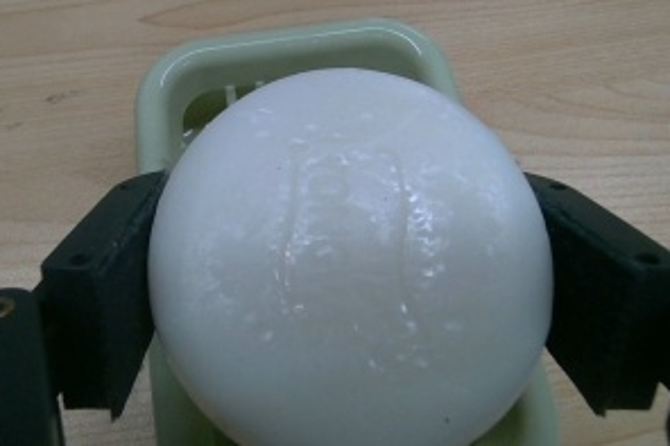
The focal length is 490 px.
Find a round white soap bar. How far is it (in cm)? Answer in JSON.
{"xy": [351, 270], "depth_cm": 6.7}
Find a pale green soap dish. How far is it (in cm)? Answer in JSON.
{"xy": [213, 69], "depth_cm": 13.5}
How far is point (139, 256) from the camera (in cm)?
7.7
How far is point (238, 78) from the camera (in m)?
0.138
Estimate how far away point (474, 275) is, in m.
0.068
